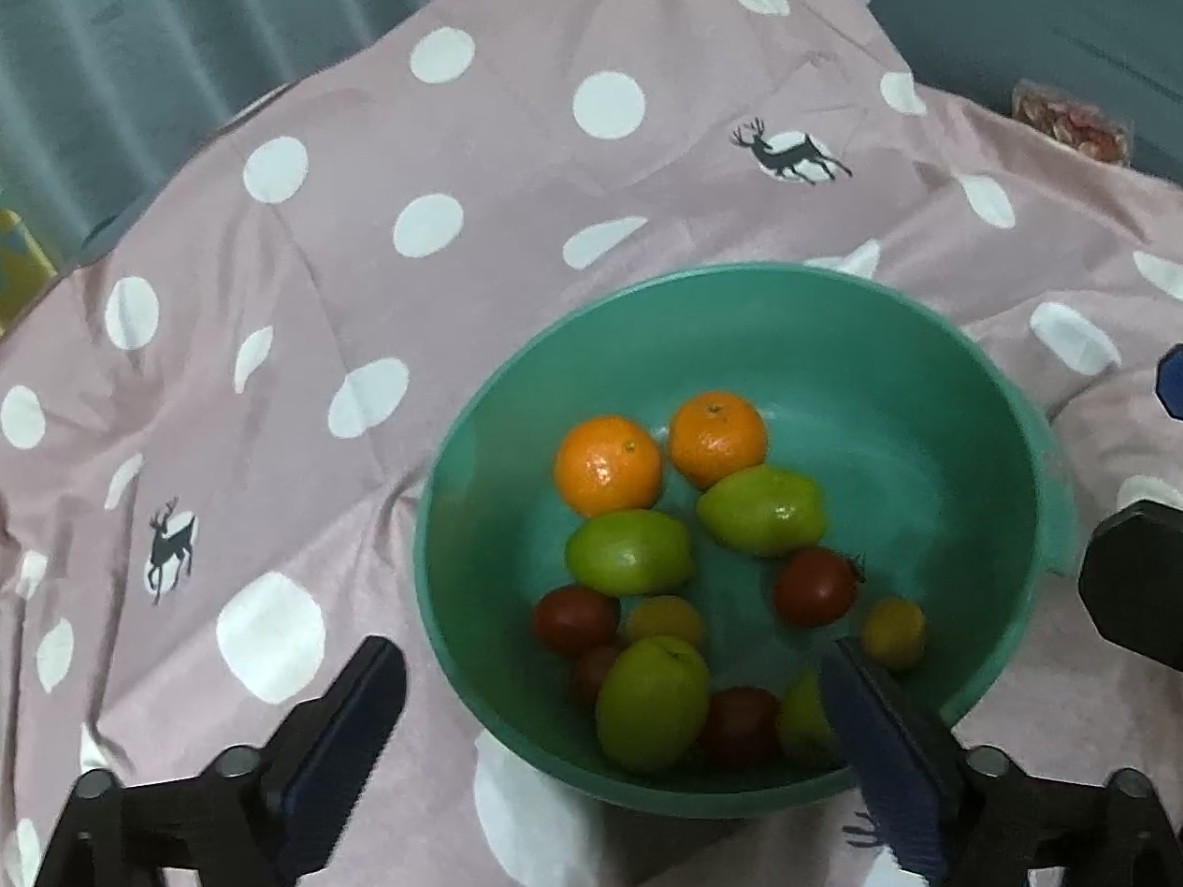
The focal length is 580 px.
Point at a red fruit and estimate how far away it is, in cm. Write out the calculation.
Location: (815, 588)
Edges: (798, 626), (833, 551)
Span in pixels = √((833 − 798)² + (626 − 551)²) = 83 px
Actual span ≈ 3.0 cm
Distance = focal length × actual span / span in pixels = 580 × 3.0 / 83 = 21.0 cm
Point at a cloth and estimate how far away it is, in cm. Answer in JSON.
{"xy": [186, 530], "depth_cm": 34.3}
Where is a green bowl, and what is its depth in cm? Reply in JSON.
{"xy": [934, 466], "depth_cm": 21.0}
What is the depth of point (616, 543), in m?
0.218
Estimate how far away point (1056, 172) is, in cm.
35.6
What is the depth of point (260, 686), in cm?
25.3
